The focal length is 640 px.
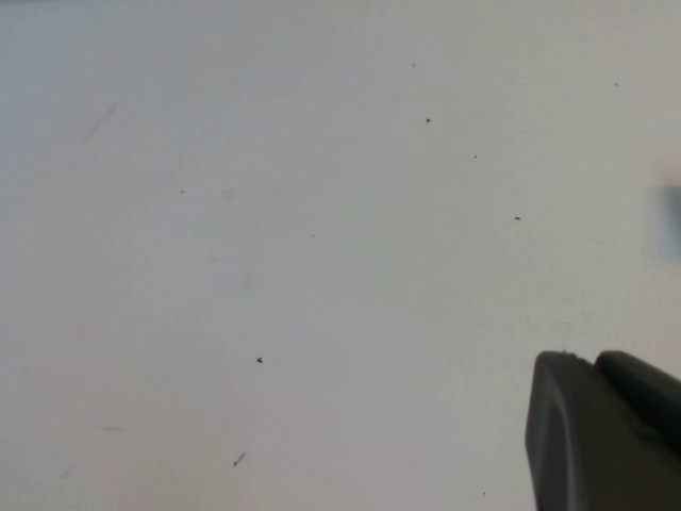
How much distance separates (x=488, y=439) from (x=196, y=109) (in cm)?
35.0

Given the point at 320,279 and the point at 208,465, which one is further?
the point at 320,279

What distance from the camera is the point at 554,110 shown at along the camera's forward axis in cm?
44.8

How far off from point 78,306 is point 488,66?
0.35 m

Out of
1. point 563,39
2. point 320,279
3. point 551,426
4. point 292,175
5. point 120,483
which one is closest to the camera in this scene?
point 551,426

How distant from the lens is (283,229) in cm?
37.4

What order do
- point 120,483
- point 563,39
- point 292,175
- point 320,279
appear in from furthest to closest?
point 563,39, point 292,175, point 320,279, point 120,483

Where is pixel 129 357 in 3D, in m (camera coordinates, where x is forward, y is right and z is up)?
(0.309, -0.099, -0.045)

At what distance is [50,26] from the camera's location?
25.78 inches

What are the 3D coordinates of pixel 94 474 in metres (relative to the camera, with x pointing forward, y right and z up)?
(0.262, -0.098, -0.085)

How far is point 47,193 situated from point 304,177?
17.1cm

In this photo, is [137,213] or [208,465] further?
[137,213]

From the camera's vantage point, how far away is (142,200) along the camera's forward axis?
0.41 meters

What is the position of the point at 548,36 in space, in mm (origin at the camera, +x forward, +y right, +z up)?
(541, 177, 190)

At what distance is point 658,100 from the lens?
1.461 ft

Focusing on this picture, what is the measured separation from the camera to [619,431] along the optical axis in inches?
3.30

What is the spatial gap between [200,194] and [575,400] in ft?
1.14

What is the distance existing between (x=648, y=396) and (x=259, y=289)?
0.26 meters

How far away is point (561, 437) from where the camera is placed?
0.296 feet

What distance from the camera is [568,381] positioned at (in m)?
0.10

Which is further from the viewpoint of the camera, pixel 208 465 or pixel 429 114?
pixel 429 114

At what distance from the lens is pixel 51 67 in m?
0.58

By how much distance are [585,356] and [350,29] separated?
41.3 cm
